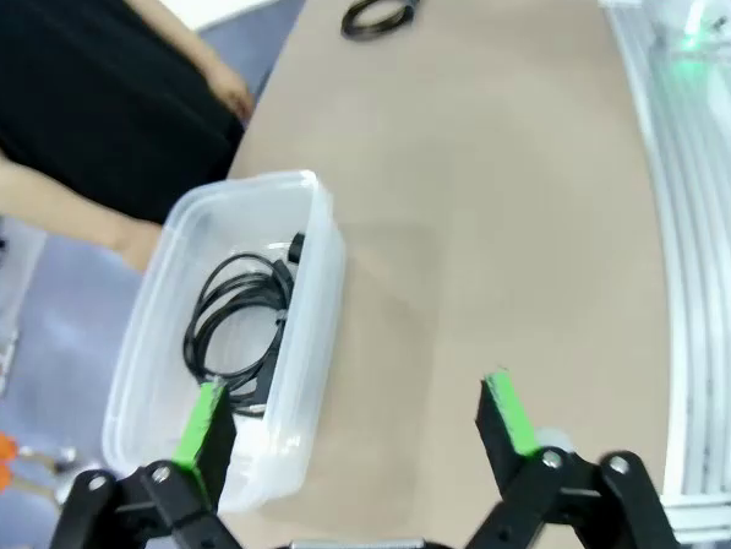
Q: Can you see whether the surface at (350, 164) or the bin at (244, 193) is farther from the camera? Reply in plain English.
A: Checking the surface at (350, 164) against the bin at (244, 193), the farther from the camera turns out to be the surface at (350, 164).
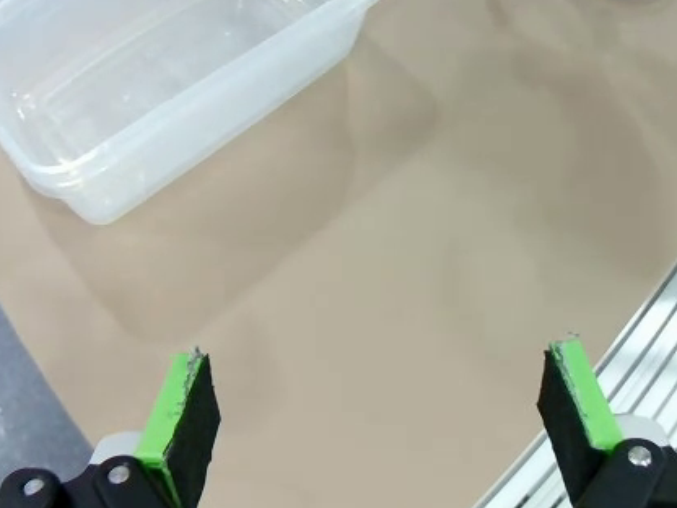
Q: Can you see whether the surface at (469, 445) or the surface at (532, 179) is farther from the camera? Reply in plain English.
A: Checking the surface at (469, 445) against the surface at (532, 179), the farther from the camera turns out to be the surface at (532, 179).
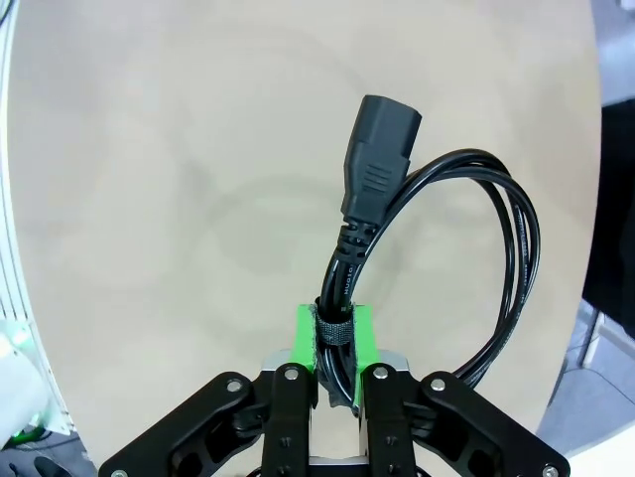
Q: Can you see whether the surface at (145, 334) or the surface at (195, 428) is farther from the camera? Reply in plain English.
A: Checking the surface at (145, 334) against the surface at (195, 428), the farther from the camera turns out to be the surface at (145, 334).
